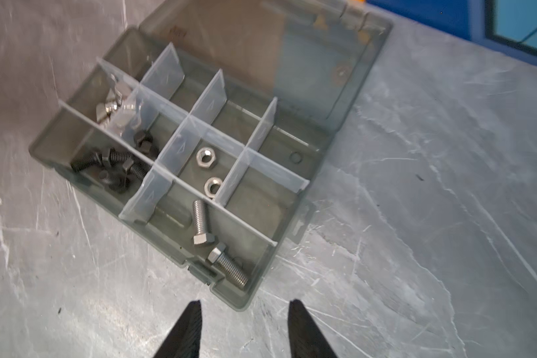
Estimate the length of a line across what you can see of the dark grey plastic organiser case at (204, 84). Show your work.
True span ≈ 30.0 cm
Edge pixels: (130, 28), (316, 169)
Span in pixels = √((316 − 130)² + (169 − 28)²) = 233 px
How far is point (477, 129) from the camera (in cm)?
27.8
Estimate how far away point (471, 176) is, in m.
0.264
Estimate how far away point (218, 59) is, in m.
0.328
